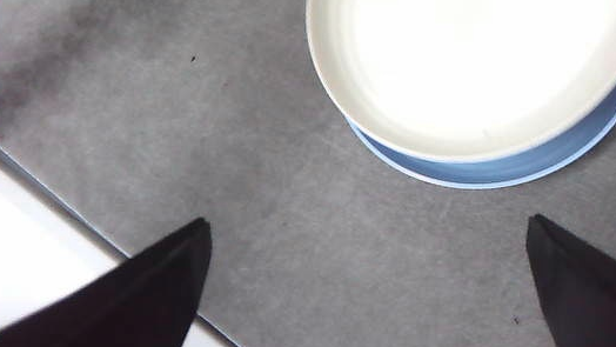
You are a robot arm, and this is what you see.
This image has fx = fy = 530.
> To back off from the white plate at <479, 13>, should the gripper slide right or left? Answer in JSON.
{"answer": "left"}
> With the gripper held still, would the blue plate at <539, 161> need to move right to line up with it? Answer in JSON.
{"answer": false}
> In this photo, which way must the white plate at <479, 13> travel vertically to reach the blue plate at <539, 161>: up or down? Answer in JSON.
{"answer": "down"}
